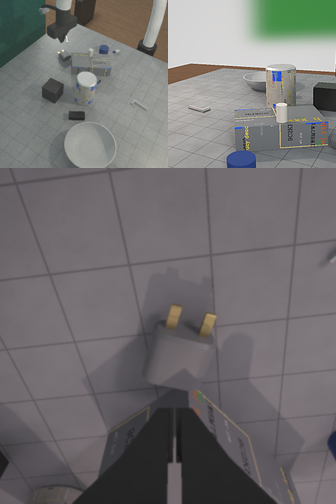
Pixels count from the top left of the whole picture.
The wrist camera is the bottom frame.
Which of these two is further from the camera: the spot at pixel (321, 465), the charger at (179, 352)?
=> the spot at pixel (321, 465)
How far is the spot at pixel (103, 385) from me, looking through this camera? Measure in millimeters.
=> approximately 222mm
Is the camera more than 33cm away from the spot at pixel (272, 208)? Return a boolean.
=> false
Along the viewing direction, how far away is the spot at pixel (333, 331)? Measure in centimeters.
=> approximately 19.3cm
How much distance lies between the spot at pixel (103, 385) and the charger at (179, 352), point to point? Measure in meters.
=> approximately 0.080m
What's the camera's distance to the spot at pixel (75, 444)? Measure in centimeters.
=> approximately 25.9cm
